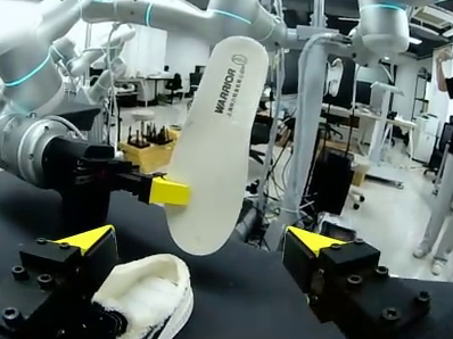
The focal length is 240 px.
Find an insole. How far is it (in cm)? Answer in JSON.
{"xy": [215, 145], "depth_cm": 24.9}
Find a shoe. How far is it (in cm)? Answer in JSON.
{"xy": [120, 329], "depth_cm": 10.4}
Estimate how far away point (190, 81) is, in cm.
630.9
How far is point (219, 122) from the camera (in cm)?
25.1
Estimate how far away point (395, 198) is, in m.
2.01
